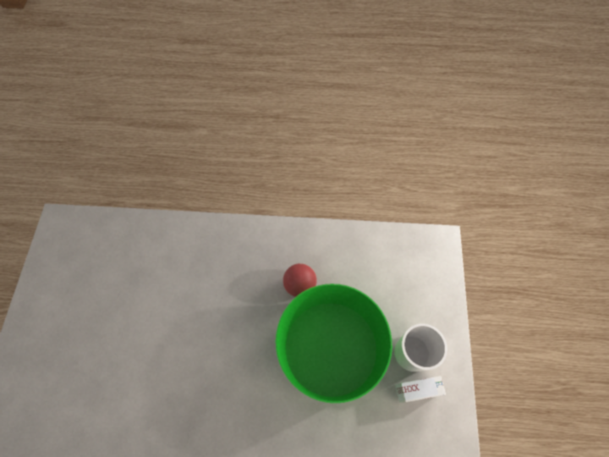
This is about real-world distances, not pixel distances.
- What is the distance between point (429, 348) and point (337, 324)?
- approximately 162 mm
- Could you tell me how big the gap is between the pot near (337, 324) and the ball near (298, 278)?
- approximately 11 mm
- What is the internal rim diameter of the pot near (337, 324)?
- approximately 174 mm
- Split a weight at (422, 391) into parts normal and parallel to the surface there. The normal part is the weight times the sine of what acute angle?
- approximately 90 degrees
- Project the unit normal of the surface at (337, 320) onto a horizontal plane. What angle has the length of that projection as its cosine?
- approximately 90 degrees
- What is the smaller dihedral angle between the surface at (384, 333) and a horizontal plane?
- approximately 86 degrees
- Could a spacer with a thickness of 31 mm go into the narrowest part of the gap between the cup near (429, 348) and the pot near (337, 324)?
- no
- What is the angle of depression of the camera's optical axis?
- approximately 67 degrees
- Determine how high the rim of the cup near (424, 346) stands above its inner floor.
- approximately 82 mm
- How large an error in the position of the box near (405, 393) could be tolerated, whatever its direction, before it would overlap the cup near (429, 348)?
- approximately 12 mm
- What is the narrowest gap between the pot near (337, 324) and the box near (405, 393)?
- approximately 35 mm
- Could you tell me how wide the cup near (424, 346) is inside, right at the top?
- approximately 62 mm
